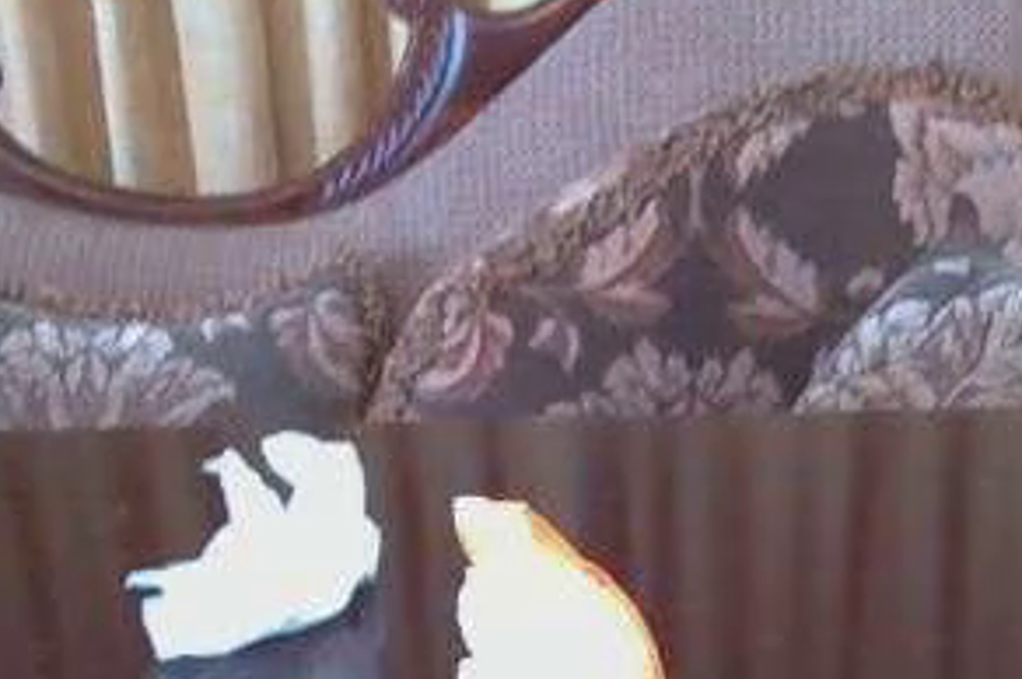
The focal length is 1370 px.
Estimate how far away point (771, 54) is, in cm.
157.4
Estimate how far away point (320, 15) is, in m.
2.158
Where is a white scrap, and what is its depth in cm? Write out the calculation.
Pixel: (264, 554)
Edges: (127, 587), (366, 507)
Span in pixels = √((366 − 127)² + (587 − 507)²) = 252 px
Actual span ≈ 7.1 cm
Distance = focal length × actual span / span in pixels = 1370 × 7.1 / 252 = 38.6 cm
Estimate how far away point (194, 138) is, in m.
2.244
